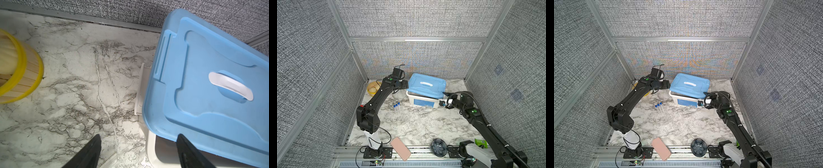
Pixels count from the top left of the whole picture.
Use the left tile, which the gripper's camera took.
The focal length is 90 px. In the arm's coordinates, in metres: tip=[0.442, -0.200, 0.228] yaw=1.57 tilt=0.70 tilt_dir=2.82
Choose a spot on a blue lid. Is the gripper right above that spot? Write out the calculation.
Blue lid: pixel (211, 65)
Going straight down, the gripper lands at: (120, 116)
Error right in the image ≈ 0.163 m
Error up in the image ≈ 0.105 m
Image right, in the arm's axes = (cos(yaw), sin(yaw)) = (cos(1.57), sin(1.57)) = (0.001, 1.000)
Image up, in the arm's axes = (-sin(yaw), cos(yaw)) = (-1.000, 0.001)
Move = error right * image right + error up * image up = 0.163 * (0.001, 1.000) + 0.105 * (-1.000, 0.001) = (-0.105, 0.163) m
Target = tip + move = (0.442, -0.200) + (-0.105, 0.163) = (0.337, -0.037) m
Distance to move = sqrt((-0.105)^2 + 0.163^2) = 0.194 m
Lined up (within 0.02 m)? 0.194 >= 0.02, so no
